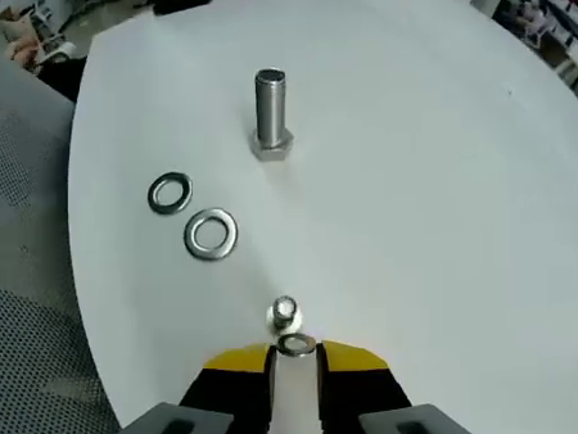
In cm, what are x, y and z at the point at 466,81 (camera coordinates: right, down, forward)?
(25.7, -19.8, 29.6)

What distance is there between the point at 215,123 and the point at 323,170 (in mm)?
103

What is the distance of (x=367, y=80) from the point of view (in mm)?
263

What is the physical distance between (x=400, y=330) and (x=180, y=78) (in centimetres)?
31.1

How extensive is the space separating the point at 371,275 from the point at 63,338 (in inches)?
9.22

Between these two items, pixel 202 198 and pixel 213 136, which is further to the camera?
pixel 213 136

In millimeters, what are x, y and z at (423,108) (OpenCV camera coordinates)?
(143, -117, 249)

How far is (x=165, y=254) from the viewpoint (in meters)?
0.17

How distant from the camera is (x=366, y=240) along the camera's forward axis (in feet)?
0.59

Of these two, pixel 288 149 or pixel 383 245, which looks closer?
pixel 383 245

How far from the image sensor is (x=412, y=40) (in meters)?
0.33

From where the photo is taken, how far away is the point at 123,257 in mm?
166

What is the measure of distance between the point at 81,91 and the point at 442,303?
46.0 cm

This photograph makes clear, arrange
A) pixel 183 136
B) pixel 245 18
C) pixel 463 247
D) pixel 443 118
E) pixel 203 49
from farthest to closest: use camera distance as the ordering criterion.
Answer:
pixel 245 18
pixel 203 49
pixel 443 118
pixel 183 136
pixel 463 247

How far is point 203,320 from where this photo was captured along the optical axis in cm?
15.1

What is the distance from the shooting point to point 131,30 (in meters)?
0.34

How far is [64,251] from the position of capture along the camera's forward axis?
0.18 m

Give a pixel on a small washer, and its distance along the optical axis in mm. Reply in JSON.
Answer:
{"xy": [296, 344], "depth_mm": 126}
